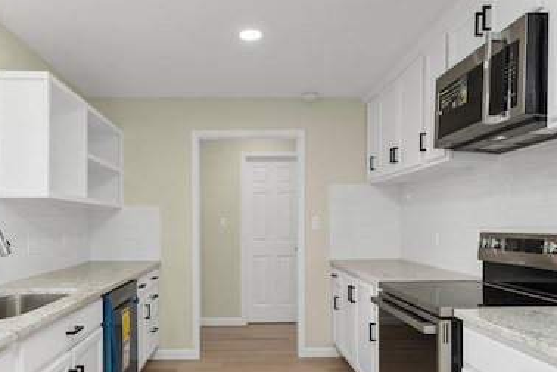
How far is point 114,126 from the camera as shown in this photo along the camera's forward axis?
3709 mm

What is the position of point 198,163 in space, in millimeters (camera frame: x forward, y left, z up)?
(4140, 762, 202)

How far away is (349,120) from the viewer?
4.28 metres

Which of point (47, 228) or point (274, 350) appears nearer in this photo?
point (47, 228)

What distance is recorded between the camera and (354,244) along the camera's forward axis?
4.16 m

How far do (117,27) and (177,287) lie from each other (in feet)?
7.54

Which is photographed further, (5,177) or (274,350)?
(274,350)

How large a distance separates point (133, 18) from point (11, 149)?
1.00m

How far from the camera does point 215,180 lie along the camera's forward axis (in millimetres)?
5493

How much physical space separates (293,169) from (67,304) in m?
4.10

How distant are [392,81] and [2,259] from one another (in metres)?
2.93

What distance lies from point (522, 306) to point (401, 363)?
59 cm

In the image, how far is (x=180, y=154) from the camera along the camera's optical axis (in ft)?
13.4

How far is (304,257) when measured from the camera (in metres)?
4.12

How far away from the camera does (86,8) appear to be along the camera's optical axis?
2.40 m

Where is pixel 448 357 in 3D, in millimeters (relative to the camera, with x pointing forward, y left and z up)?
(1749, -663, -679)

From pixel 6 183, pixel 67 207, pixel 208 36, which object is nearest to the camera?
pixel 6 183

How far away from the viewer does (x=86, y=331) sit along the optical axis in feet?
6.84

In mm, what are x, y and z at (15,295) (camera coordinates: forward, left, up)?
(2112, 1340, -558)

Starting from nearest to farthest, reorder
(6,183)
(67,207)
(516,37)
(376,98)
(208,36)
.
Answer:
(516,37), (6,183), (208,36), (67,207), (376,98)

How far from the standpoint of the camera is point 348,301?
3.47 meters

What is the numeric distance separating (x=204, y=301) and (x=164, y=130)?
2.31 metres
